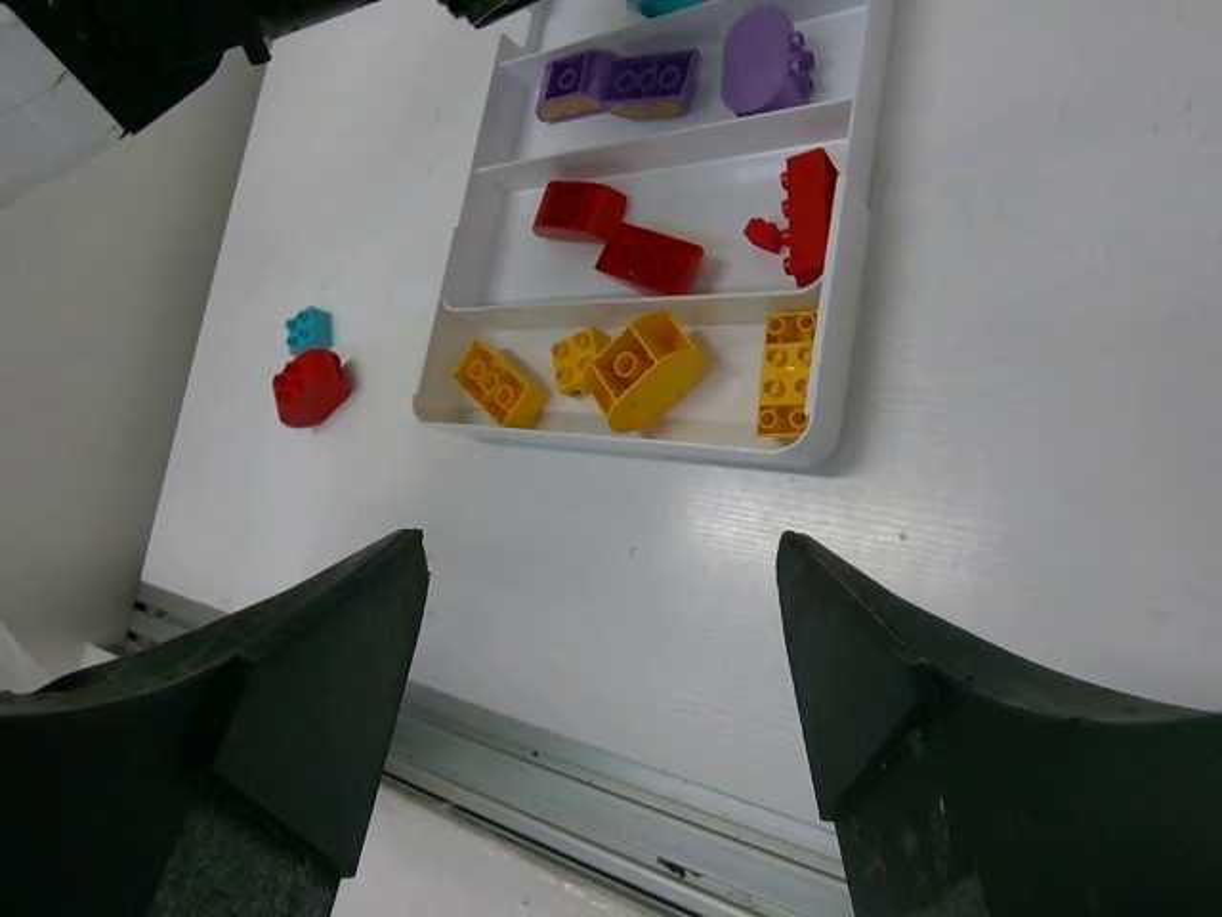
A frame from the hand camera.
> Compared with 0.078 metres, is the red lego seen at (312, 386) narrower?
[a] No
[b] Yes
[b]
> To bring the tray seen at (697, 172) to the red lego seen at (312, 386), should the robot move it toward the left or the right side of the image?
[a] right
[b] left
[b]
> With the red lego seen at (312, 386) as the fixed target, is the tray seen at (697, 172) moved down or up in the image?
[a] up
[b] down
[b]
